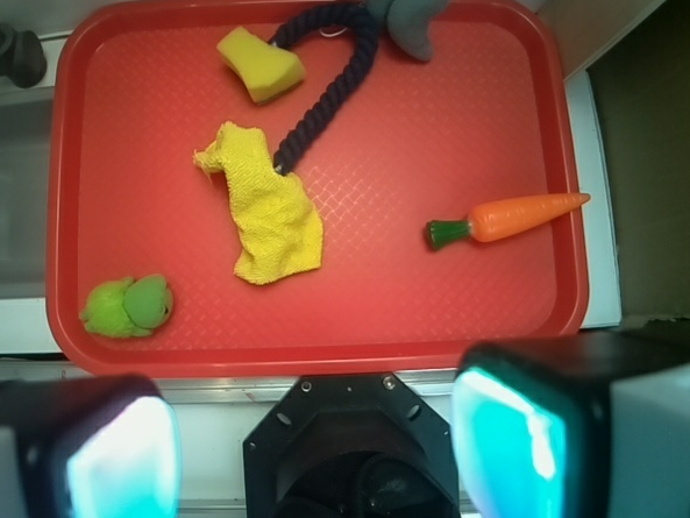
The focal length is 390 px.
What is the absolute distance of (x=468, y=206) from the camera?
0.31 m

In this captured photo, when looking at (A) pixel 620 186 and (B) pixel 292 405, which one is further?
(A) pixel 620 186

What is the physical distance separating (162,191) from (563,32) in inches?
13.95

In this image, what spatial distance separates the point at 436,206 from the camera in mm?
311

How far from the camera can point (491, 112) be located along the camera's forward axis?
1.060 feet

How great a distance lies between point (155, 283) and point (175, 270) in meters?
0.02

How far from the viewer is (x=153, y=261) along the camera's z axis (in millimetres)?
286

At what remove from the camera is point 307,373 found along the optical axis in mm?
276

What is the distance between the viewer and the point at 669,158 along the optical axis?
269mm

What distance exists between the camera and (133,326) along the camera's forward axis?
0.861 feet

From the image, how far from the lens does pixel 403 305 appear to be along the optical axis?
0.30 meters

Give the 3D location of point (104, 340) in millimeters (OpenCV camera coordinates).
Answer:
(-183, 62, 274)

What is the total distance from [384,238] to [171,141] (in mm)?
186

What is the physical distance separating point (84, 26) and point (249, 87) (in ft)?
0.51

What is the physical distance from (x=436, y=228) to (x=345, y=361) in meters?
0.12

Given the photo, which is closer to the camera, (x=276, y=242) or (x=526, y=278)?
(x=276, y=242)

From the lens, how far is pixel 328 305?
0.972 ft

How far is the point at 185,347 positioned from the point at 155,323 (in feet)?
0.10

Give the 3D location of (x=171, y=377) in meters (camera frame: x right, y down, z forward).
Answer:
(-0.127, 0.087, 0.270)

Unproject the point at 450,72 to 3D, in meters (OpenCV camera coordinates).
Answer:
(0.089, -0.156, 0.323)
